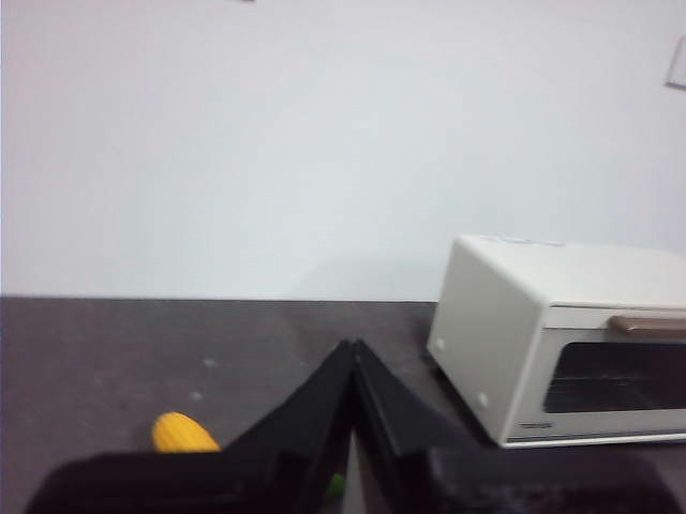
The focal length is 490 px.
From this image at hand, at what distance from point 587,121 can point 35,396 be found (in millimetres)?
936

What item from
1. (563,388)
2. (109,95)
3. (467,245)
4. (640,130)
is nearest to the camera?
(563,388)

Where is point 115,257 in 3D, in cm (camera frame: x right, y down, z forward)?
(-35.8, -0.1, 74.2)

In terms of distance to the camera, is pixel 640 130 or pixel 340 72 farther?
pixel 640 130

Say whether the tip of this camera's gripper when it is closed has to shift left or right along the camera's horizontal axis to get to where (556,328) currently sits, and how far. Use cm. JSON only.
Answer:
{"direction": "right", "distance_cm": 20.0}

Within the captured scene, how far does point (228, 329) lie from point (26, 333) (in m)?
0.254

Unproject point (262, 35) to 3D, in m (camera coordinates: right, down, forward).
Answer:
(-0.126, -0.316, 0.695)

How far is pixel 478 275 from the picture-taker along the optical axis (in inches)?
22.78

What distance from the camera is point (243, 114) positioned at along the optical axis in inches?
28.53

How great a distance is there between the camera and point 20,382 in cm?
53.8

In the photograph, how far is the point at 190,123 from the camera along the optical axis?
2.320 ft

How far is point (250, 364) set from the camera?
0.645 metres

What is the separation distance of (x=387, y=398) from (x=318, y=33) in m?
0.717

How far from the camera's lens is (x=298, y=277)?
0.848 m

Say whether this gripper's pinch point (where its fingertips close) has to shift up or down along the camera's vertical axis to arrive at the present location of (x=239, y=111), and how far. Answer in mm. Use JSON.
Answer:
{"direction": "up", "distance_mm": 246}

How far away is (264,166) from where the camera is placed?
0.761 meters

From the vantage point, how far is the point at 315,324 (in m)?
0.776

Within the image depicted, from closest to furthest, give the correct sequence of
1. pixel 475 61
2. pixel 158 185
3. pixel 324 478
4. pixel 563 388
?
1. pixel 324 478
2. pixel 563 388
3. pixel 158 185
4. pixel 475 61

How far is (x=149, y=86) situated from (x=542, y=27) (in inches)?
24.35

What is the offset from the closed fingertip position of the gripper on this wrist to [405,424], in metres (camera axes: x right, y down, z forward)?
(0.009, 0.000, -0.038)

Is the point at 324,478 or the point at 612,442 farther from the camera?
the point at 612,442

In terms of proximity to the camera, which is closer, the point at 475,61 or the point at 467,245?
the point at 467,245

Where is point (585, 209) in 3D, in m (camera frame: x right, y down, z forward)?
(0.465, -0.096, 0.970)

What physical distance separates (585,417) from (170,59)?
690mm

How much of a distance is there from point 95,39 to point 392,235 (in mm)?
530

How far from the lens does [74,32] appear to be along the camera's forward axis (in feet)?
2.064

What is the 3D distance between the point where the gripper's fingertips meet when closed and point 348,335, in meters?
0.646
